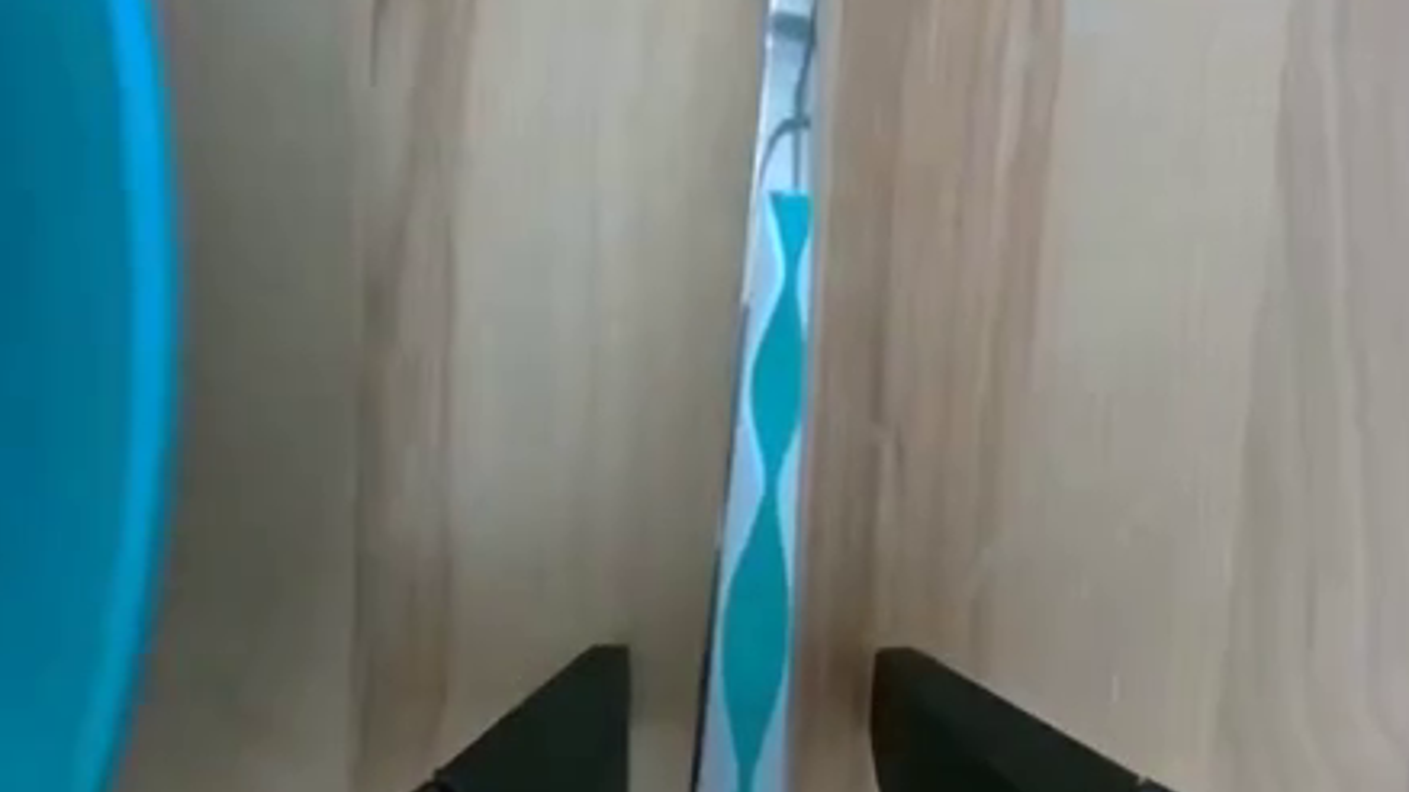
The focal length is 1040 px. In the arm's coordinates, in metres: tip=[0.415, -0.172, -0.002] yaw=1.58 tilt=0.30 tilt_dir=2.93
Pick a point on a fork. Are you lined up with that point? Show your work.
Fork: at (757, 577)
Going straight down, the gripper lands at: (757, 703)
Error right in the image ≈ -0.001 m
Error up in the image ≈ 0.014 m
Image right, in the arm's axes = (cos(yaw), sin(yaw)) = (cos(1.58), sin(1.58)) = (-0.009, 1.000)
Image up, in the arm's axes = (-sin(yaw), cos(yaw)) = (-1.000, -0.009)
Move = error right * image right + error up * image up = -0.001 * (-0.009, 1.000) + 0.014 * (-1.000, -0.009) = (-0.014, -0.001) m
New position = tip + move = (0.415, -0.172) + (-0.014, -0.001) = (0.401, -0.173) m
Length of the move = sqrt((-0.014)^2 + (-0.001)^2) = 0.014 m
Lined up (within 0.02 m)? 0.014 < 0.02, so yes
